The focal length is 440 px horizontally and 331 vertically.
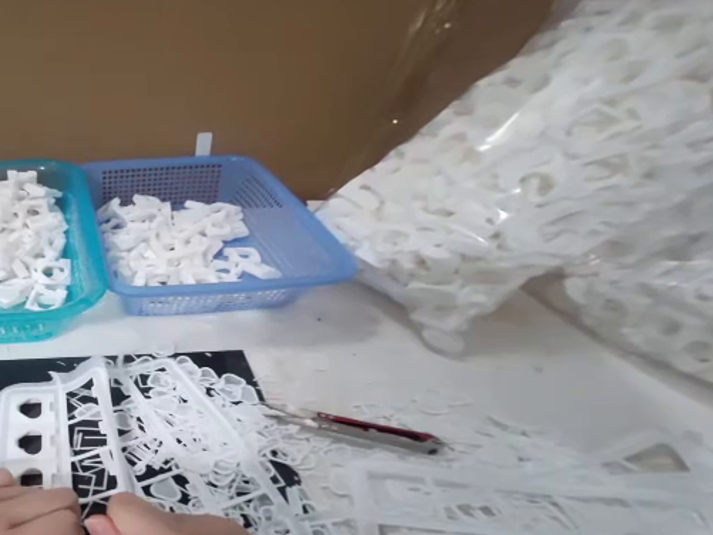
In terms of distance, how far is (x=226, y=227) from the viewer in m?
0.474

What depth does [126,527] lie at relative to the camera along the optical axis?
14.5cm

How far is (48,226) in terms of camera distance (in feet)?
1.185

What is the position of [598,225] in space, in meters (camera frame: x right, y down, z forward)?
(0.127, -0.026, 0.412)

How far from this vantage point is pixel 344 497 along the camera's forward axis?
26.8cm

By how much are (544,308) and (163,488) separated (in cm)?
38.2

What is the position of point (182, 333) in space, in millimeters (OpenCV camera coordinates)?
(-114, 61, 344)

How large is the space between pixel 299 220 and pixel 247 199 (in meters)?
0.086

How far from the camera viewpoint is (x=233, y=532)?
15.8 cm

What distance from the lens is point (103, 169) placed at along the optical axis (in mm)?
453

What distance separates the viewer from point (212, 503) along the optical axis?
22.9cm

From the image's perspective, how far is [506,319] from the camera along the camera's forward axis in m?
0.488

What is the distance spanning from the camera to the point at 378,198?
432mm

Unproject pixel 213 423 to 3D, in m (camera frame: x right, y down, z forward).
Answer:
(-0.071, 0.126, 0.272)

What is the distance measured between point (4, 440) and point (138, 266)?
0.219 meters
